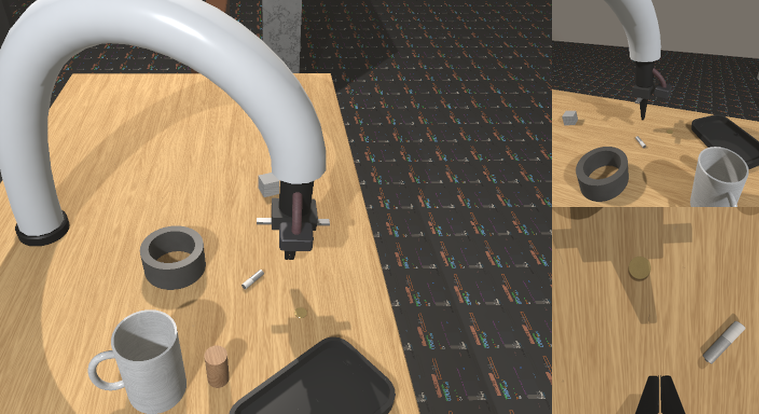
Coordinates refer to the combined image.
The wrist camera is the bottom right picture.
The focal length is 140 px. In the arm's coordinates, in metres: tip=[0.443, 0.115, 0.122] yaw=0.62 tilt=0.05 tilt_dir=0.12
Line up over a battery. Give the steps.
Battery: at (723, 342)
Spot straight below the gripper: (657, 354)
Error right in the picture: about 0.058 m
Error up in the picture: about 0.015 m
Picture right, in the arm's axes = (cos(yaw), sin(yaw)) = (cos(0.62), sin(0.62)) = (0.814, 0.581)
Picture up, in the arm's axes = (-sin(yaw), cos(yaw)) = (-0.581, 0.814)
Move = error right * picture right + error up * picture up = 0.058 * (0.814, 0.581) + 0.015 * (-0.581, 0.814) = (0.038, 0.046) m
Target = tip + move = (0.443, 0.115) + (0.038, 0.046) = (0.481, 0.161) m
Distance to move = sqrt(0.038^2 + 0.046^2) = 0.060 m
Lined up before moving (within 0.02 m)? 0.060 >= 0.02, so no
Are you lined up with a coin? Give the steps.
Coin: at (639, 267)
Spot straight below the gripper: (657, 354)
Error right in the picture: about -0.015 m
Error up in the picture: about 0.081 m
Picture right, in the arm's axes = (cos(yaw), sin(yaw)) = (cos(0.62), sin(0.62)) = (0.814, 0.581)
Picture up, in the arm's axes = (-sin(yaw), cos(yaw)) = (-0.581, 0.814)
Move = error right * picture right + error up * picture up = -0.015 * (0.814, 0.581) + 0.081 * (-0.581, 0.814) = (-0.059, 0.057) m
Target = tip + move = (0.443, 0.115) + (-0.059, 0.057) = (0.384, 0.172) m
Distance to move = sqrt((-0.059)^2 + 0.057^2) = 0.082 m
Lined up (within 0.02 m)? 0.082 >= 0.02, so no
